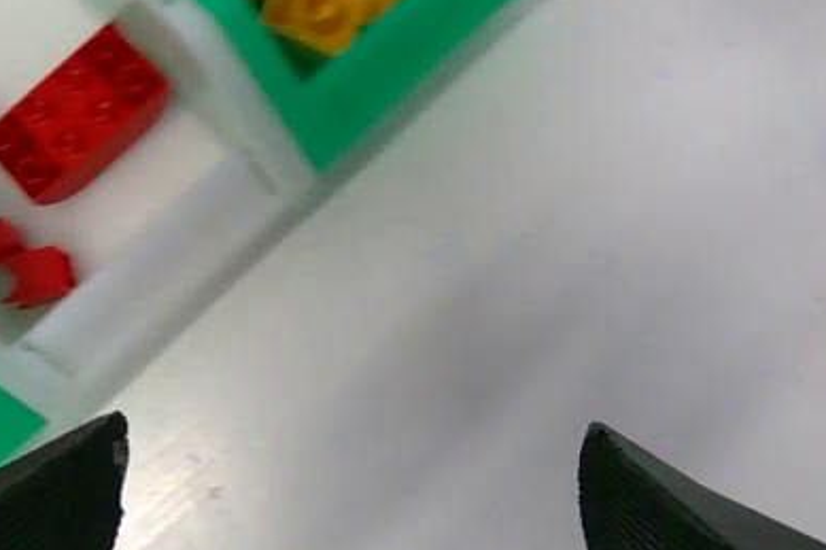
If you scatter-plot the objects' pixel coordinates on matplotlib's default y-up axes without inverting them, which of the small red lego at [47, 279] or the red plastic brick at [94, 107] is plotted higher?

the small red lego

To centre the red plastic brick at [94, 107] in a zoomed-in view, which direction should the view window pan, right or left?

left

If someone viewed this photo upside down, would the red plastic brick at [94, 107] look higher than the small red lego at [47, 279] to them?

no

